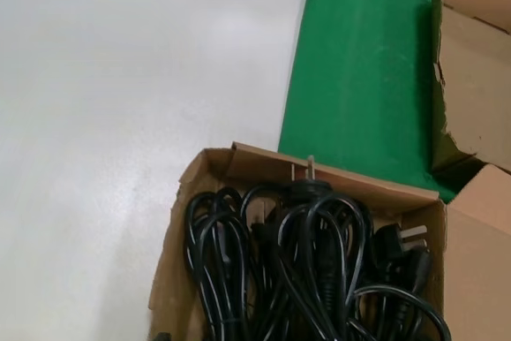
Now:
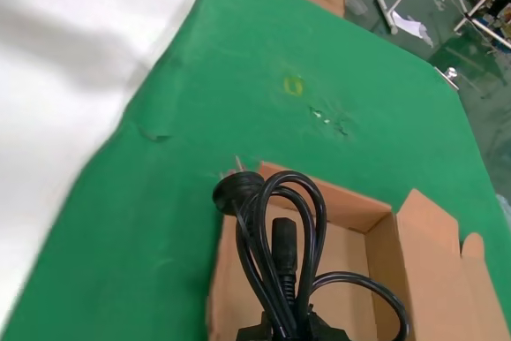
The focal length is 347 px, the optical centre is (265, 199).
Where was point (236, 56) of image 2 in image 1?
out of view
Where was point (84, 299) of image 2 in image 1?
[335, 65]
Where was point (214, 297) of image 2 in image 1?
[439, 63]
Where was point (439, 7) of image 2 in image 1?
out of view
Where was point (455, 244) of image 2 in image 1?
out of view
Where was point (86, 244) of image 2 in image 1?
[328, 28]
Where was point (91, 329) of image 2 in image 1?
[344, 86]
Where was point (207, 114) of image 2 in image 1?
out of view
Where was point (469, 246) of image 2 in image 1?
out of view
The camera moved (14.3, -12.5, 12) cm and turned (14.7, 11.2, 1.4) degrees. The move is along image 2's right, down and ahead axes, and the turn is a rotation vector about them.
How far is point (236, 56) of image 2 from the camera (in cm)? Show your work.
Match in image 1: out of view, so can't triangulate
Depth ≈ 52.3 cm
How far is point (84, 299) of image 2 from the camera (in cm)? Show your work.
Match in image 1: (335, 65)
Lens distortion: small
Without the rotation = (335, 65) rotated by (-14.7, -11.2, -1.4) degrees = (262, 161)
Parallax in x = 262 - 84 = 178 px
Pixels from centre = 262 - 265 = -3 px
Depth = (focal length × move right - pixels from centre × move ahead) / parallax = (347 × 14.3 - (-3) × 12) / 178 = (4962.1 - (-36)) / 178 = 4998.1 / 178 = 28.1 cm
